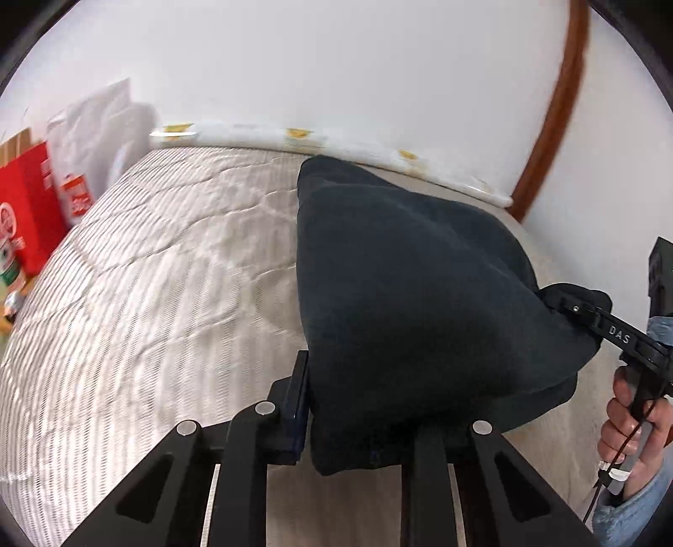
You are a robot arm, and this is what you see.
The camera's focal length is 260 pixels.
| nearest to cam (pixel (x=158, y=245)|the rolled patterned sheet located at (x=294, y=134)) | pixel (x=158, y=245) |
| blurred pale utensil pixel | can't see any blurred pale utensil |
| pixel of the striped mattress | (x=147, y=274) |
